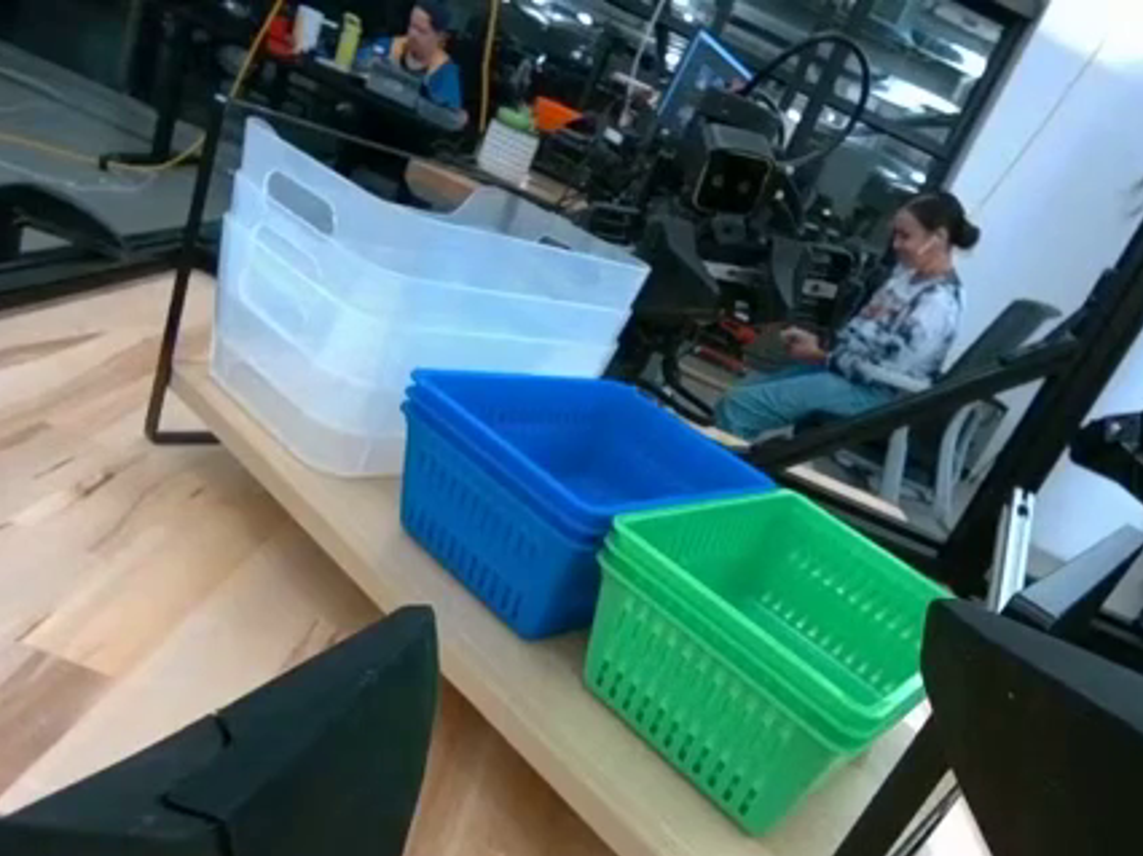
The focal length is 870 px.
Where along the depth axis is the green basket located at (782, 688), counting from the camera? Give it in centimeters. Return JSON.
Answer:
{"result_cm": 27.4}
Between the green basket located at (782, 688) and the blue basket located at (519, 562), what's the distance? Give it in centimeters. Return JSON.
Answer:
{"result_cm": 12.0}
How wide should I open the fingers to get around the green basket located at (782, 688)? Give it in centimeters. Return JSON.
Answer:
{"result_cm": 11.3}
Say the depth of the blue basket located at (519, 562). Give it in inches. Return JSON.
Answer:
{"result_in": 13.6}
